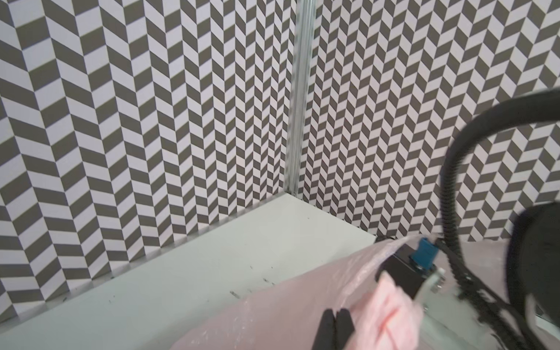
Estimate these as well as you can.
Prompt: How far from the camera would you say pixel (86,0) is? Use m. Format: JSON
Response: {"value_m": 0.326}

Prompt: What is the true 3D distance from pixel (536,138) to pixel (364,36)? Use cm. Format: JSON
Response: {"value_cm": 37.9}

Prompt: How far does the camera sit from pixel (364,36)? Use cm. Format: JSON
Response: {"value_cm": 51.1}

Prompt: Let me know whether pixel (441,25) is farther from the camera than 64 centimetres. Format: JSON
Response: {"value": false}

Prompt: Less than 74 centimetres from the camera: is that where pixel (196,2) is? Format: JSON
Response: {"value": true}

